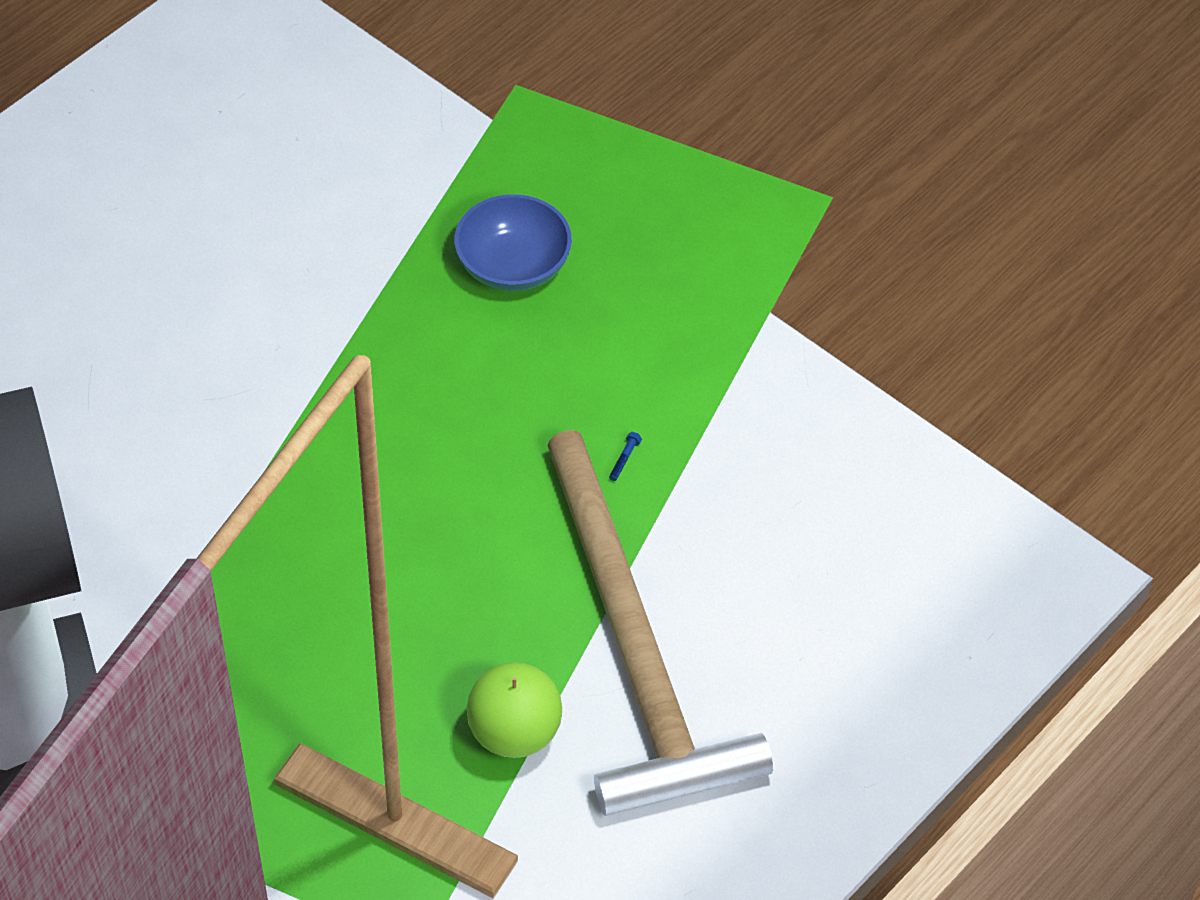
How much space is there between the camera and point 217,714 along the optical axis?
147.0 cm

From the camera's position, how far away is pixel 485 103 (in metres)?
3.383

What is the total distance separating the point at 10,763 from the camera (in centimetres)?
170.8

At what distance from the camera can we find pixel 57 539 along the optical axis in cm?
146.5

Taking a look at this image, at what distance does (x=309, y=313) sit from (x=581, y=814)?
17.46 inches

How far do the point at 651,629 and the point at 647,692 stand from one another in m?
0.051

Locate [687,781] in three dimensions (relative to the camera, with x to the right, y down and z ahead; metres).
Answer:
(0.055, 0.207, 1.849)

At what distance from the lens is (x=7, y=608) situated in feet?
4.912

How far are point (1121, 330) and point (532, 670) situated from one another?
4.927 ft

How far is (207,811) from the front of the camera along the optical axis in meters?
1.510

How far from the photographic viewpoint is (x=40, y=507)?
1.459 m

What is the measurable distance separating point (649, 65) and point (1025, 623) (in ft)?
5.224

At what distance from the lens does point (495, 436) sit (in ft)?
6.657

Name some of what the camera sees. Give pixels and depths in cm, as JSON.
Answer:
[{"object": "bowl", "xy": [513, 242], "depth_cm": 212.5}]

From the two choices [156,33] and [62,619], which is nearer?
[62,619]

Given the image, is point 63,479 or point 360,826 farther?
point 63,479

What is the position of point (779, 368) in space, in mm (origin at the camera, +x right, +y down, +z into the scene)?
(126, -57, 2069)

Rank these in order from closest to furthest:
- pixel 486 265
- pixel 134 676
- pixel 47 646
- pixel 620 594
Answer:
pixel 134 676, pixel 47 646, pixel 620 594, pixel 486 265
